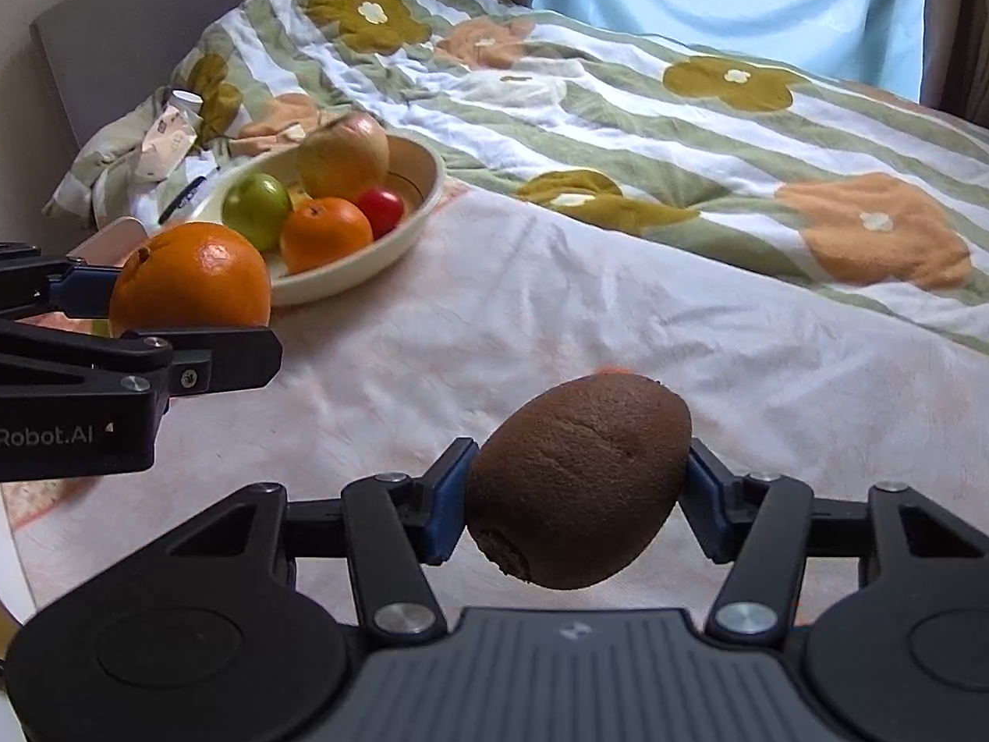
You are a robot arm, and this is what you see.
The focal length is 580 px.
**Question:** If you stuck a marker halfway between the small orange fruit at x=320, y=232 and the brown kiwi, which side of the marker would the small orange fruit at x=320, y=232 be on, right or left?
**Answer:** left

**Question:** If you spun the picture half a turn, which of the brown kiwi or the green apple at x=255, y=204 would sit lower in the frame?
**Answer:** the green apple

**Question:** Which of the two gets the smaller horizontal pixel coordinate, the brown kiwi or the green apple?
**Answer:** the green apple

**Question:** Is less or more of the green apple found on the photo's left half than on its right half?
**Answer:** more

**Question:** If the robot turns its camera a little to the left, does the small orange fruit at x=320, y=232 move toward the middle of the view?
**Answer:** yes

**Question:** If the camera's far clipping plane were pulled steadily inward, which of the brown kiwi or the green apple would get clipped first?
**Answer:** the green apple

